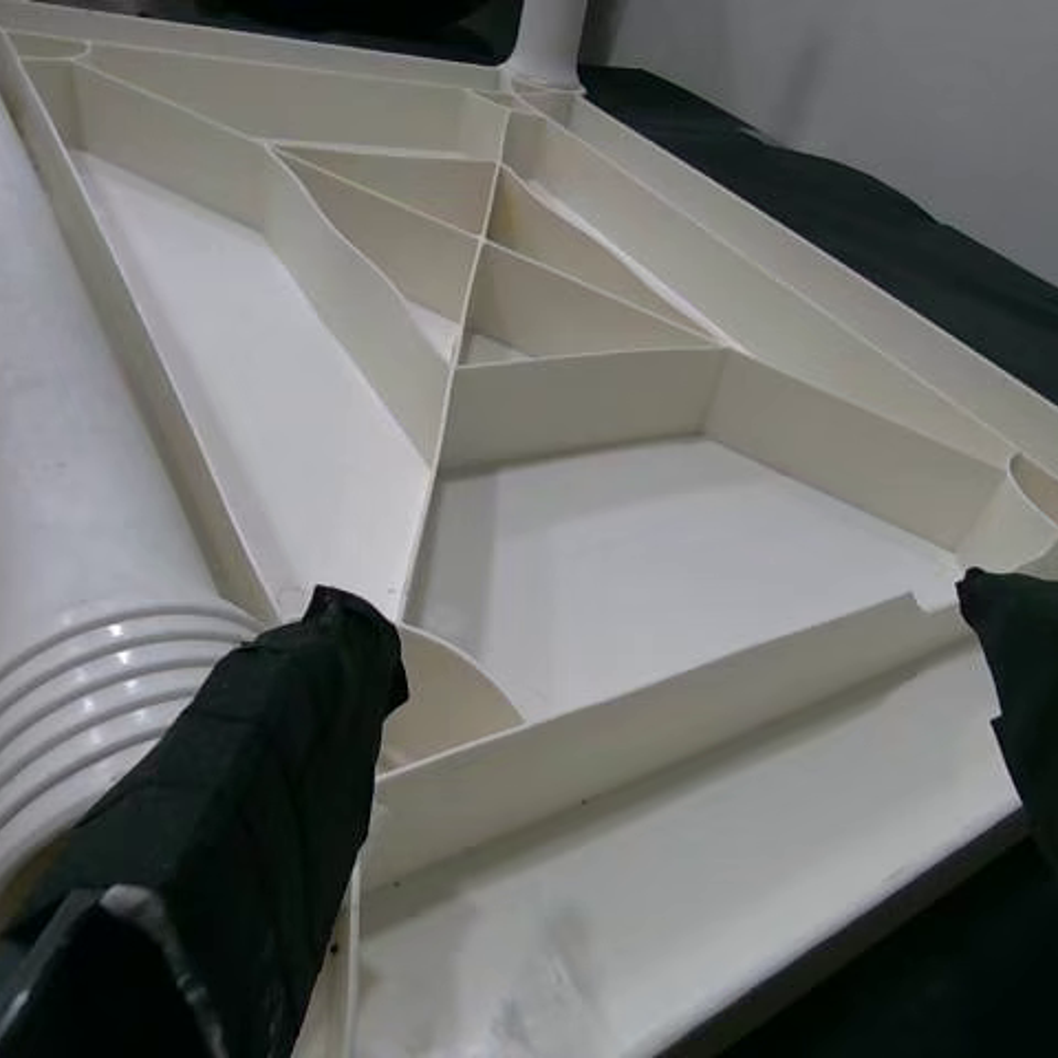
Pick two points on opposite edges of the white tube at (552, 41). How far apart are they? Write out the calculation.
True size ≈ 3.4 cm
Endpoints: (519, 38), (579, 45)
Size in pixels = sqrt((579 - 519)^2 + (45 - 38)^2) = 60 px
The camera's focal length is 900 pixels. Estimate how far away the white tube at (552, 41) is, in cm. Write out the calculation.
Distance from the camera = focal length * true size / size in pixels = 900 * 3.4 / 60 = 51.0 cm
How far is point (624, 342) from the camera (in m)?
0.311
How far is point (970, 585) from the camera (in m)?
0.106
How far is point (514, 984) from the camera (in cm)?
14.1
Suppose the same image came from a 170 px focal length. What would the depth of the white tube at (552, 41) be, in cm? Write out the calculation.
Distance from the camera = focal length * true size / size in pixels = 170 * 3.4 / 60 = 9.6 cm
